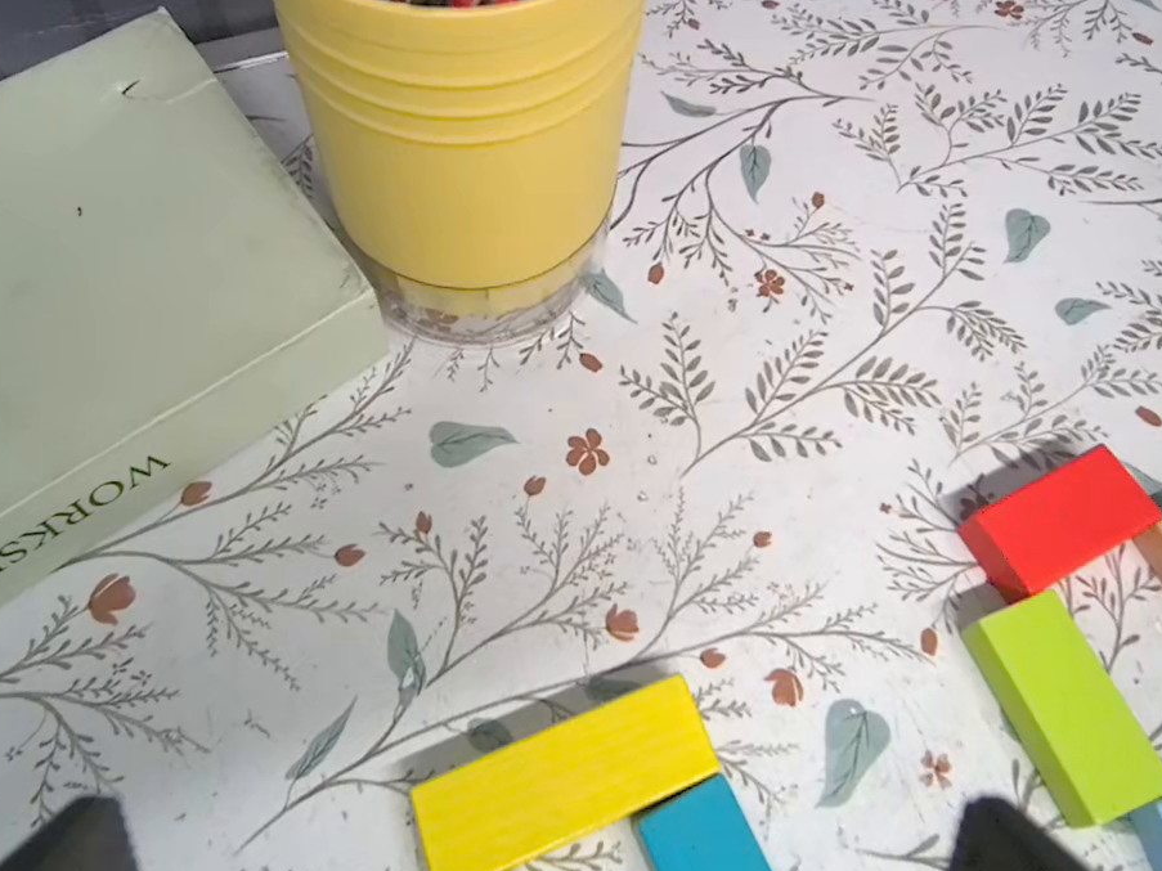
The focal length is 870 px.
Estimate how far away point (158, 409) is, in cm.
28.8
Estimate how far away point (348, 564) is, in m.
0.303
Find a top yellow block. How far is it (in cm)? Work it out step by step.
Position in the image: (557, 784)
Edge pixels: (422, 847), (703, 721)
Size in pixels = sqrt((703 - 422)^2 + (847 - 721)^2) = 308 px
Actual size ≈ 8.9 cm
Distance = focal length * actual size / size in pixels = 870 * 8.9 / 308 = 25.1 cm
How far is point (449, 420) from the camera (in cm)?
33.1
